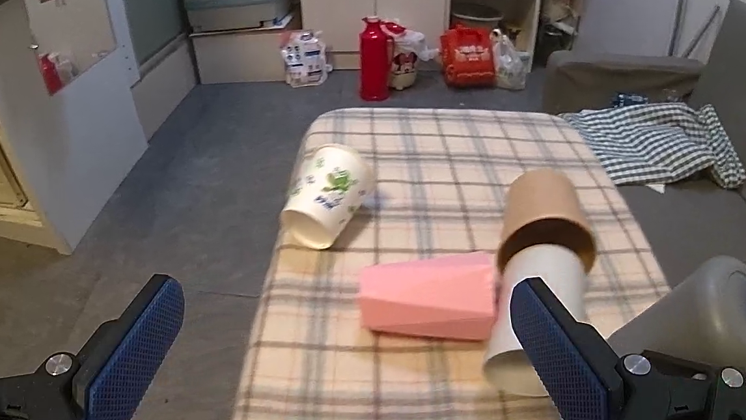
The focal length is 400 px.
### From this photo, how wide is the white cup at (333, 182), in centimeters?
6.4 cm

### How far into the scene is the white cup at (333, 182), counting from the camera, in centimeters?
36.2 cm

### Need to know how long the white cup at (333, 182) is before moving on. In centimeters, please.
10.3 cm

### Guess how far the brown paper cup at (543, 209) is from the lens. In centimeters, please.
28.6 cm

